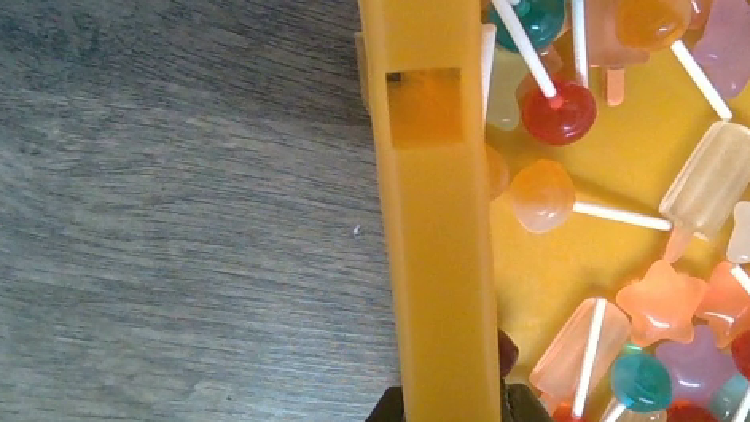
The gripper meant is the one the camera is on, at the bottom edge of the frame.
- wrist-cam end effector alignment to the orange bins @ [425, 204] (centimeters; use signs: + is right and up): [-0.3, +4.5]
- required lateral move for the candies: right
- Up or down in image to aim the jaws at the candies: up
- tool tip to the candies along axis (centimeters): 5.6
